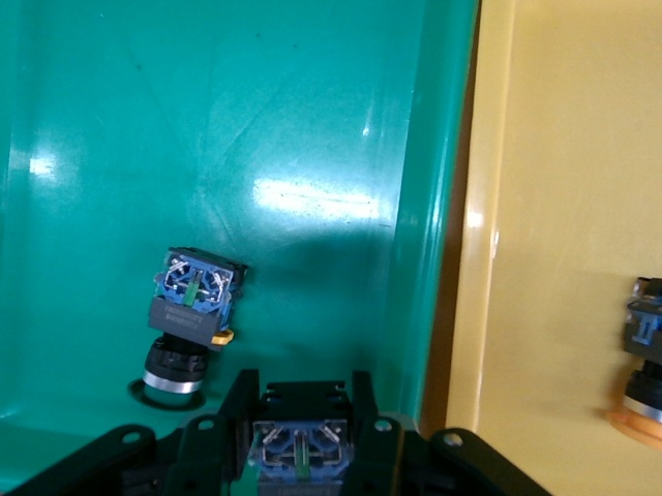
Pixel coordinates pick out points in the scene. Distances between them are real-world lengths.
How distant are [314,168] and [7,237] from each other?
0.568 feet

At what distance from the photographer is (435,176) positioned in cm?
18.5

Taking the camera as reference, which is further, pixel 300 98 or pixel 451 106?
pixel 300 98

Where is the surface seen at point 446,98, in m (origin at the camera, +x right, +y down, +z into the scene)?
(0.052, -0.069, 0.183)

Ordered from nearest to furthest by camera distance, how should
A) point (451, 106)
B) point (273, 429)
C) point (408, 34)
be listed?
point (273, 429) → point (451, 106) → point (408, 34)

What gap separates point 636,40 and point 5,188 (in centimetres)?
33.9

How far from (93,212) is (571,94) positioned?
0.259 meters

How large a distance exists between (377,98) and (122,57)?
13.7cm

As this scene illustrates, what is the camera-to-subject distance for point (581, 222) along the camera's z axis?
8.07 inches

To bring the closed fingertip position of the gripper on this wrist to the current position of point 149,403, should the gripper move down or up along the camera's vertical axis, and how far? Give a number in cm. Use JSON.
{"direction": "down", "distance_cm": 2.1}

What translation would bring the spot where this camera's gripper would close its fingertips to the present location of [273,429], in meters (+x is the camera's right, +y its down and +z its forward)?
(-0.009, -0.001, -0.035)

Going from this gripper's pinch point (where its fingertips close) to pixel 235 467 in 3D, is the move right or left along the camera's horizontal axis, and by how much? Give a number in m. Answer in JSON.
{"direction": "left", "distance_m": 0.020}

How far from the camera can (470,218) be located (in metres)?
0.180

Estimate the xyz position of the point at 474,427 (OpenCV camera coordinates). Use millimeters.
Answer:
(66, 83, 187)

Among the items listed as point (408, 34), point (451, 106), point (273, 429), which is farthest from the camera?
point (408, 34)

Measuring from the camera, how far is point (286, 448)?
129mm

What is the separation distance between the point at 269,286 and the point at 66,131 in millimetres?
138

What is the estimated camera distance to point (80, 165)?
215mm

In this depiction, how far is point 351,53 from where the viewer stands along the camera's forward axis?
20.6 centimetres

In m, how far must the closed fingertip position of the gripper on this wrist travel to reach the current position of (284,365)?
0.055

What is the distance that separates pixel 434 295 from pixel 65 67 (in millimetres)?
227

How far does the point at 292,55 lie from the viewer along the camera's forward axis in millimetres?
207

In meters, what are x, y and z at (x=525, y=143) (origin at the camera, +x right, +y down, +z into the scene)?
(0.099, -0.055, 0.204)

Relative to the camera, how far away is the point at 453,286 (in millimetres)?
187

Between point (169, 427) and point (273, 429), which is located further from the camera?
point (169, 427)

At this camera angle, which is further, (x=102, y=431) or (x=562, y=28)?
(x=102, y=431)

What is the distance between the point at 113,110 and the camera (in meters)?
0.213
